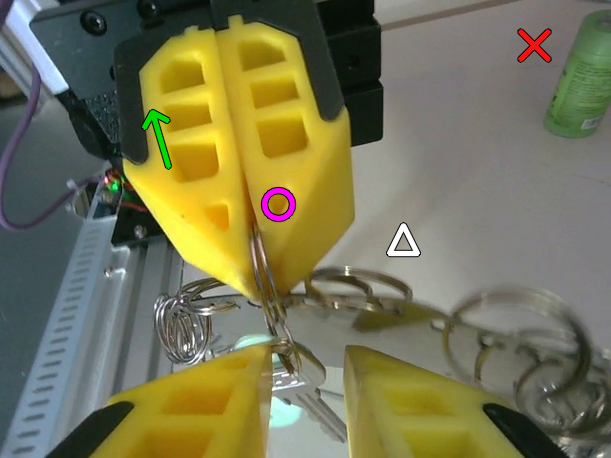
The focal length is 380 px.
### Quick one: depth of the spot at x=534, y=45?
0.51 m

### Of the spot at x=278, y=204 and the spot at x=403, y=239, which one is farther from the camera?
The spot at x=403, y=239

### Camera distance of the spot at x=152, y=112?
0.08 m

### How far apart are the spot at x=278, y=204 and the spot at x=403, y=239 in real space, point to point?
0.29 m

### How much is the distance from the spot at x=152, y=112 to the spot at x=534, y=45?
0.60 m

